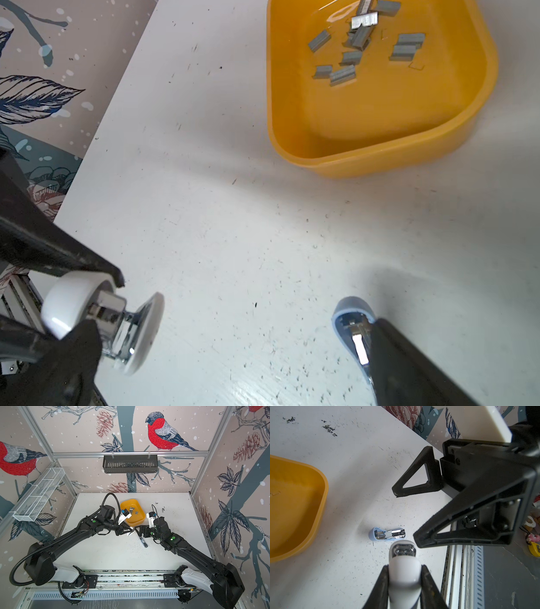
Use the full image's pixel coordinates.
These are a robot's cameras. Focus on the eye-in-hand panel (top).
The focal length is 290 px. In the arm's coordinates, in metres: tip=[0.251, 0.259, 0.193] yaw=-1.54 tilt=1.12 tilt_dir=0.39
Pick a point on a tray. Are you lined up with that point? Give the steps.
Tray: pixel (382, 153)
Spot straight below the gripper: (357, 340)
Gap right in the image ~ 0.048 m
Gap up in the image ~ 0.107 m
Image right, in the arm's axes = (cos(yaw), sin(yaw)) = (cos(-1.54), sin(-1.54)) = (0.031, -1.000)
Image up, in the arm's axes = (-sin(yaw), cos(yaw)) = (1.000, 0.031)
Move = gap right * image right + gap up * image up = 0.048 * (0.031, -1.000) + 0.107 * (1.000, 0.031) = (0.108, -0.045) m
New position = tip + move = (0.251, 0.259) + (0.108, -0.045) = (0.359, 0.214) m
Distance to move = sqrt(0.108**2 + (-0.045)**2) = 0.117 m
Lined up (within 0.02 m)? 0.117 >= 0.02, so no
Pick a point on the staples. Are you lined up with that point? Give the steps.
Staples: pixel (358, 41)
Spot straight below the gripper: (357, 340)
Gap right in the image ~ 0.053 m
Gap up in the image ~ 0.261 m
Image right, in the arm's axes = (cos(yaw), sin(yaw)) = (cos(-1.54), sin(-1.54)) = (0.031, -1.000)
Image up, in the arm's axes = (-sin(yaw), cos(yaw)) = (1.000, 0.031)
Move = gap right * image right + gap up * image up = 0.053 * (0.031, -1.000) + 0.261 * (1.000, 0.031) = (0.263, -0.045) m
New position = tip + move = (0.251, 0.259) + (0.263, -0.045) = (0.514, 0.214) m
Distance to move = sqrt(0.263**2 + (-0.045)**2) = 0.267 m
Lined up (within 0.02 m)? 0.267 >= 0.02, so no
